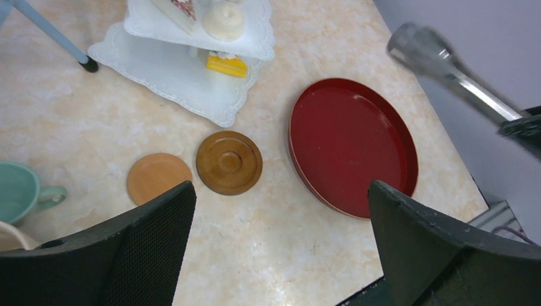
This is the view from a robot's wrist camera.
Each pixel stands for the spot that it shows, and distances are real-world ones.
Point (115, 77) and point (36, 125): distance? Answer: About 5.1 inches.
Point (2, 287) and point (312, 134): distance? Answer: About 21.5 inches.
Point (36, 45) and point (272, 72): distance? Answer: About 15.3 inches.
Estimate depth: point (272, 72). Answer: About 23.8 inches.
